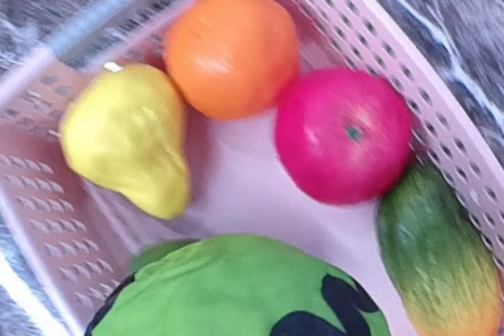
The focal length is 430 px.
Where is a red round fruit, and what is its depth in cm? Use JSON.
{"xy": [343, 123], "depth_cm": 19.8}
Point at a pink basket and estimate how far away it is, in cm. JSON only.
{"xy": [78, 233], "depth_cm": 24.4}
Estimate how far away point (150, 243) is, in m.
0.270
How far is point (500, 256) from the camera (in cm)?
21.0
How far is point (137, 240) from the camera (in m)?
0.270
